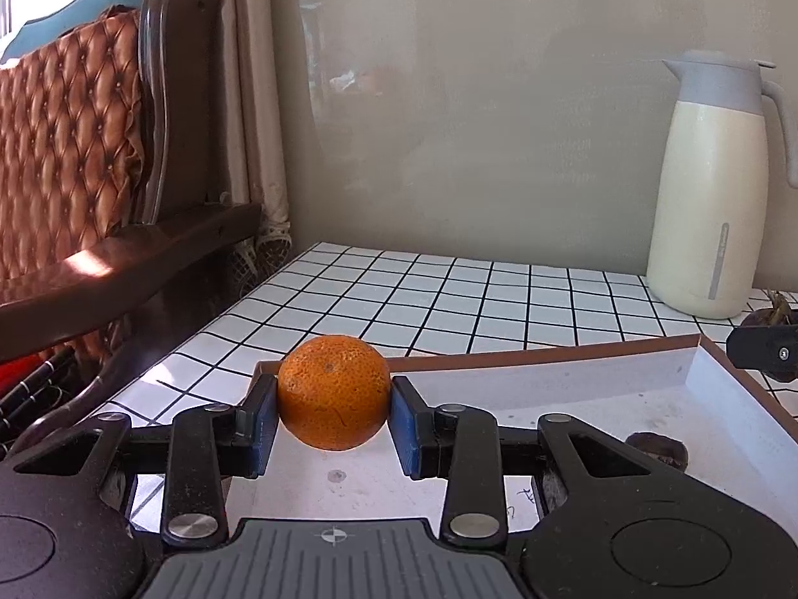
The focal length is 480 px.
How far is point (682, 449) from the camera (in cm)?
21.0
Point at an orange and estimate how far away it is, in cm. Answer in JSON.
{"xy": [333, 383], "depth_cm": 13.7}
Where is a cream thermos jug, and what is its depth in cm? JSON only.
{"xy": [711, 206], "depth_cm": 35.8}
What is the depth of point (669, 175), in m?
0.401
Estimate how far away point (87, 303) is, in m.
0.380
